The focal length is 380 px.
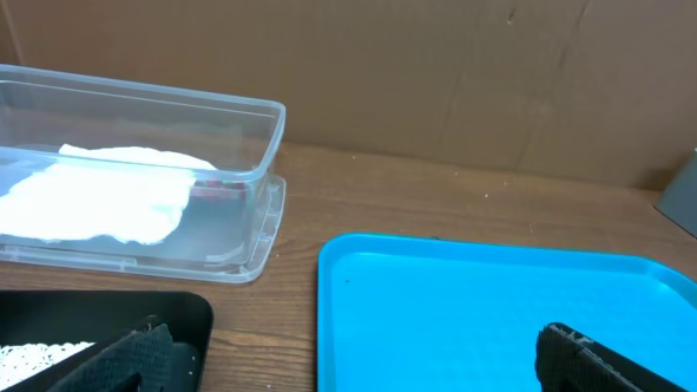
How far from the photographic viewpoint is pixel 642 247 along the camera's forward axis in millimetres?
486

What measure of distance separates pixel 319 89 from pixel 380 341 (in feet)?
1.28

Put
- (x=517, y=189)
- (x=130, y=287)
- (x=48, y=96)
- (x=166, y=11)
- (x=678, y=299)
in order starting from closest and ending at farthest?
(x=130, y=287) < (x=678, y=299) < (x=48, y=96) < (x=166, y=11) < (x=517, y=189)

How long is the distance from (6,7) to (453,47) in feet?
1.98

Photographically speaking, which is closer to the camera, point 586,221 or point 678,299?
point 678,299

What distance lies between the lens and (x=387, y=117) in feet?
1.94

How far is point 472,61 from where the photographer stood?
0.55 m

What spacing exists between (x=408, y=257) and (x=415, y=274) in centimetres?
2.4

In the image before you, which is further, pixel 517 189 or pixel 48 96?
pixel 517 189

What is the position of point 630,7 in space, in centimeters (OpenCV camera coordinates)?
(38.7, -25.8, 51.7)

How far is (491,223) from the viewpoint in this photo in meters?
0.48

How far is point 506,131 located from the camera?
608mm

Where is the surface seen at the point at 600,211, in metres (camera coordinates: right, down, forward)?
(0.378, 0.024, 0.561)

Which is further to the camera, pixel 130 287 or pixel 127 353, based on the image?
pixel 130 287

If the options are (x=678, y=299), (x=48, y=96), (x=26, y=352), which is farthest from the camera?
(x=48, y=96)

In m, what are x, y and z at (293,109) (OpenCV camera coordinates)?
(-0.084, -0.131, 0.584)

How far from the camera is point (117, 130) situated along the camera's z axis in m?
0.45

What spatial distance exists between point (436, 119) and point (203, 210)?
0.40m

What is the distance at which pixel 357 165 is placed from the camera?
0.57 metres

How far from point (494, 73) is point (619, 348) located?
0.39m

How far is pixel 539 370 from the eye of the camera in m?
0.09

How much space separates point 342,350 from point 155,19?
497 millimetres

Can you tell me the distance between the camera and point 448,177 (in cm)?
58.5
